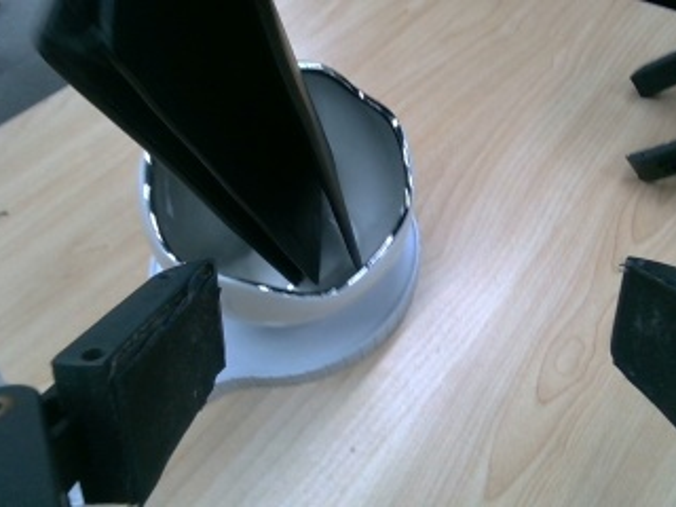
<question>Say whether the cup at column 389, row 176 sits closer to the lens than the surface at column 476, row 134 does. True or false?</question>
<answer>True.</answer>
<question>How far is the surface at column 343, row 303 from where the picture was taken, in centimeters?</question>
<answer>Somewhere near 21.4 centimeters.</answer>
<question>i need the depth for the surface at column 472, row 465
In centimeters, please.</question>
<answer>The camera is 22.1 centimeters from the surface at column 472, row 465.</answer>
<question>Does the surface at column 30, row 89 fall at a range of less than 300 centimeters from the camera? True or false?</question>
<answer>True.</answer>
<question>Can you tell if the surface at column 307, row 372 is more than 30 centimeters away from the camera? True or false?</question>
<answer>False.</answer>
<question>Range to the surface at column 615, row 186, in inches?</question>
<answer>About 11.9 inches from the camera.</answer>
